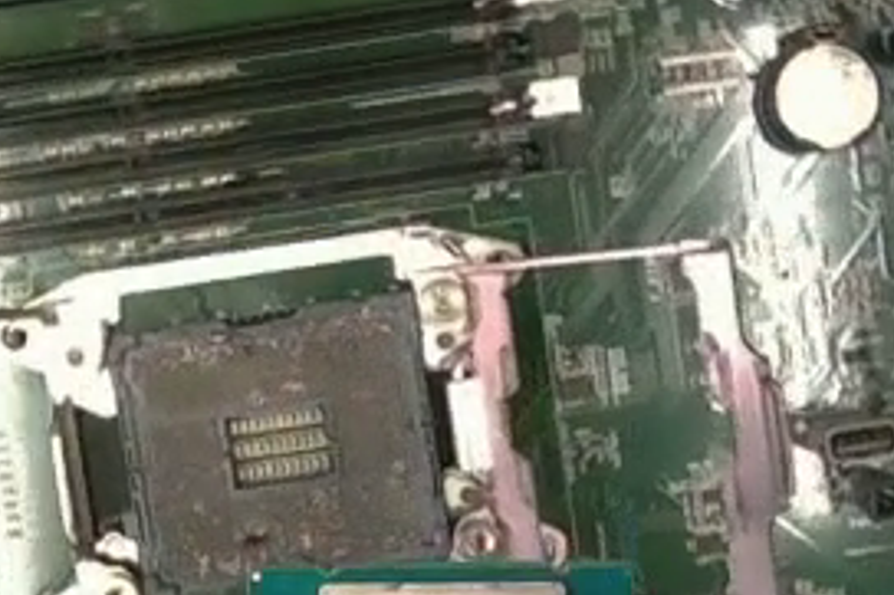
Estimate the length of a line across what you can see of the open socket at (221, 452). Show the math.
Real size ≈ 8.7 cm
Endpoints: (57, 479), (508, 406)
Apparent size = √((508 − 57)² + (479 − 406)²) = 457 px
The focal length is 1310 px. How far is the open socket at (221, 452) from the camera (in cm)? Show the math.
Distance = focal length × real size ÷ apparent size = 1310 × 8.7 ÷ 457 = 24.9 cm
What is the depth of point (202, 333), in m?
0.25
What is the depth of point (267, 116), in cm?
25.1
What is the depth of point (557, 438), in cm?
25.5
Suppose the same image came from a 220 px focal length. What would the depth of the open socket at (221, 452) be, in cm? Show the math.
Distance = focal length × real size ÷ apparent size = 220 × 8.7 ÷ 457 = 4.2 cm
